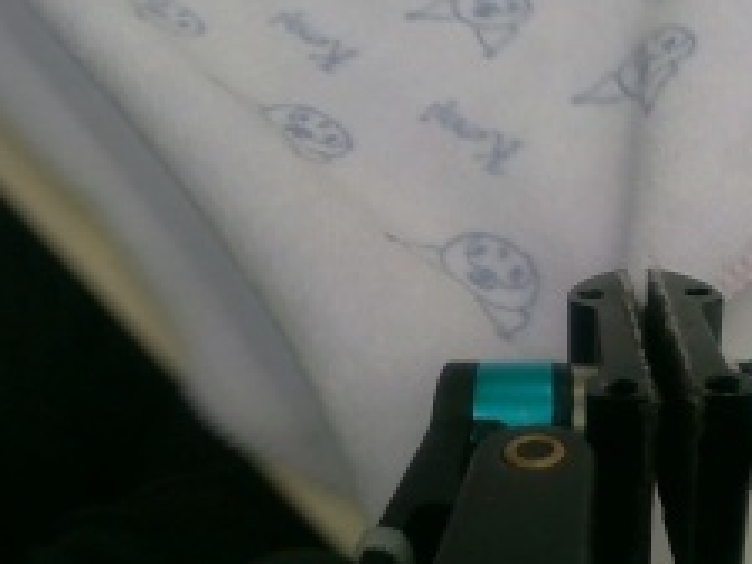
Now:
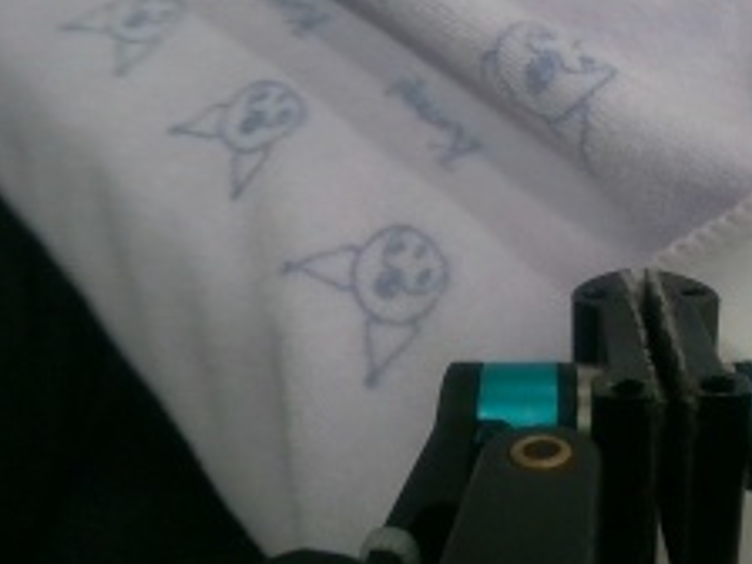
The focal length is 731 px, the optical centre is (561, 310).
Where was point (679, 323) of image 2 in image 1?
on the gripper
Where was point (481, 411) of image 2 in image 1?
on the gripper
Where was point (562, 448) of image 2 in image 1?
on the gripper
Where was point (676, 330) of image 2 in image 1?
on the gripper
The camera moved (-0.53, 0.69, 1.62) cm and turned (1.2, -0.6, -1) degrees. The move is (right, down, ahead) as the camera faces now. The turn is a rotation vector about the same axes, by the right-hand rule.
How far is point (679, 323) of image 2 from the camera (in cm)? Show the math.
In image 1: it moves with the camera, so can't triangulate
Depth ≈ 9.1 cm
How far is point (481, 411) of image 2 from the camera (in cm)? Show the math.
In image 1: it moves with the camera, so can't triangulate
Depth ≈ 8.2 cm
